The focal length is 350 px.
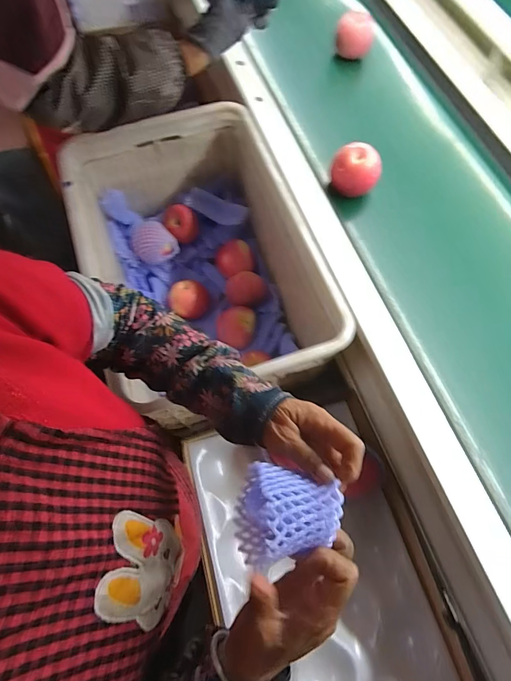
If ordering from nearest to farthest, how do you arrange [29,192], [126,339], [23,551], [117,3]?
[23,551]
[126,339]
[29,192]
[117,3]

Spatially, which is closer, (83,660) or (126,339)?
(83,660)

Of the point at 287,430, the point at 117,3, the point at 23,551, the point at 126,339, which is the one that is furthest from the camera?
the point at 117,3

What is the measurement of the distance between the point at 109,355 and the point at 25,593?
8.94 inches

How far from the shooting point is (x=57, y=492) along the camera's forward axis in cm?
24.1

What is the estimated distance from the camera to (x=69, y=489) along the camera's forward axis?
24.9 centimetres

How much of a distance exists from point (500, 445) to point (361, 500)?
376 mm

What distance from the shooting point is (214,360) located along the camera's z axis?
1.182 feet

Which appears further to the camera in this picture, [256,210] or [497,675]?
[256,210]

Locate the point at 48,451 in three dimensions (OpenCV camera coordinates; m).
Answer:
(-0.141, 0.076, 0.242)

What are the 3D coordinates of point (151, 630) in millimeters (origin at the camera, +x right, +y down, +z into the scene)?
(-83, 233, 284)

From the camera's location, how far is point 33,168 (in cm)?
69.0

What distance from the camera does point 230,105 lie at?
672mm

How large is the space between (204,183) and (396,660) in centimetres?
90.6

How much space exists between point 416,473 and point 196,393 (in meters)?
0.428

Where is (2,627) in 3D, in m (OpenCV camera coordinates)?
(-0.139, 0.158, 0.194)

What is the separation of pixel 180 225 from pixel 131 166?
144 mm

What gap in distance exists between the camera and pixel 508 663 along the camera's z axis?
1.613 feet

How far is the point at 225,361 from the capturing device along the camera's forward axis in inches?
14.21

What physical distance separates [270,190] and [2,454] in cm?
57.9

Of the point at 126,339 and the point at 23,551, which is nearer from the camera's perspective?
the point at 23,551

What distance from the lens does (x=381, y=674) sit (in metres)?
0.495

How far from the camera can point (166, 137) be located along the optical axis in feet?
2.250
